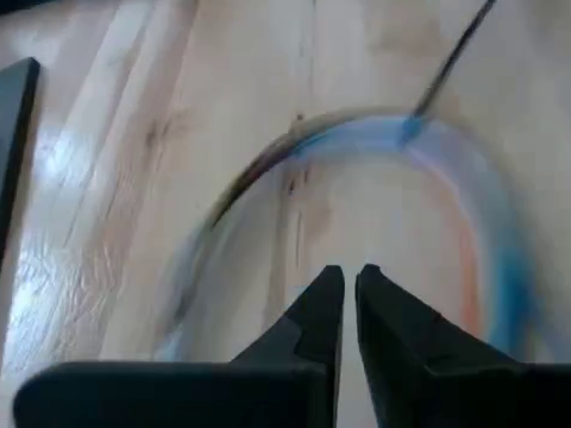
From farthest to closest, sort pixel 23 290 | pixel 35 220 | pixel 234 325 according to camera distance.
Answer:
pixel 35 220 > pixel 23 290 > pixel 234 325

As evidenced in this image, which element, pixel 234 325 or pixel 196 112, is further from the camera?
pixel 196 112

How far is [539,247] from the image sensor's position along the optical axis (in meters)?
0.15

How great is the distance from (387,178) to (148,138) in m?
0.16

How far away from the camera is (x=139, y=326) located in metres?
0.19

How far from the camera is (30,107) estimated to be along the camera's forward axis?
31.5 cm

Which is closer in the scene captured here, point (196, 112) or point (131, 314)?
point (131, 314)

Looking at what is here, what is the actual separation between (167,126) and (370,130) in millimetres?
133

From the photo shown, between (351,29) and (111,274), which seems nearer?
(111,274)

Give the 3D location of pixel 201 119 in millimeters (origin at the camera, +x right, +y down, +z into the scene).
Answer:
(-53, -60, 249)

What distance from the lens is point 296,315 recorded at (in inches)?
2.92

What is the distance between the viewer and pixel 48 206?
0.821 ft

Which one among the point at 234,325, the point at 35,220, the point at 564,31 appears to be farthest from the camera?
the point at 35,220

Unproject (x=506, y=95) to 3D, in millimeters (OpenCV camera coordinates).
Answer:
(112, -60, 188)

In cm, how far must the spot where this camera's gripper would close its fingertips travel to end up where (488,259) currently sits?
7.8

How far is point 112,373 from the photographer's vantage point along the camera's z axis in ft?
0.12

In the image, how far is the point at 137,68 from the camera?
0.30m

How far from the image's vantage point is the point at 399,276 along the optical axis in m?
0.16

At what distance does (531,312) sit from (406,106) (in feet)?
0.39

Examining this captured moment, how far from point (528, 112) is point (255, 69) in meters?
0.17

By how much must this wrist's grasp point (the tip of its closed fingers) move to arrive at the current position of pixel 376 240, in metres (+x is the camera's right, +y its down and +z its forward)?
(0.024, -0.008, 0.062)

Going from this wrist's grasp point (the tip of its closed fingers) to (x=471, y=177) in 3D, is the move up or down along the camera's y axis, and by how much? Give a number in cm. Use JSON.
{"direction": "up", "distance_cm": 3.6}

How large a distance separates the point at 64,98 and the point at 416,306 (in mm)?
326

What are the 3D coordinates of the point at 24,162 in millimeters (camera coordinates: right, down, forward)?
(-184, -37, 283)

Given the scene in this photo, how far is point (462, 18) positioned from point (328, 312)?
0.23m

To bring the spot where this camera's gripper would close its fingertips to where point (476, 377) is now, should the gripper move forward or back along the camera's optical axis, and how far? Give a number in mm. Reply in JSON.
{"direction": "back", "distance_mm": 67}

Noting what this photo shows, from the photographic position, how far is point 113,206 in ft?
0.76
